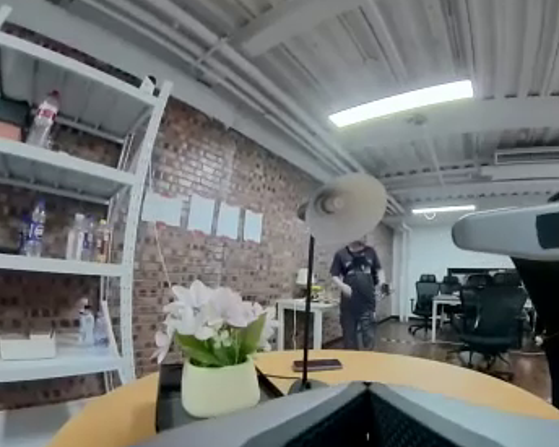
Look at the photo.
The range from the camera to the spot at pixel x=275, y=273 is 2.63 metres.
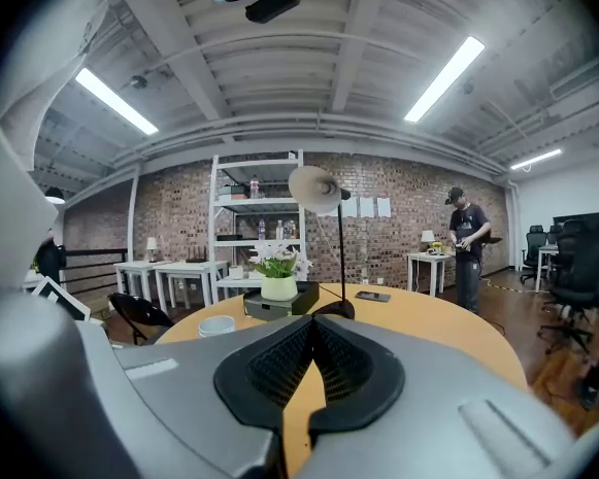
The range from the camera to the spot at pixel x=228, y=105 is 1.72 metres.
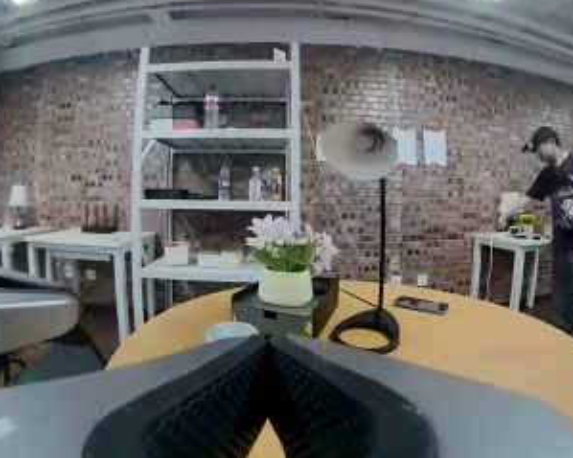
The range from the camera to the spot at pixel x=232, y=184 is 2.18 metres.
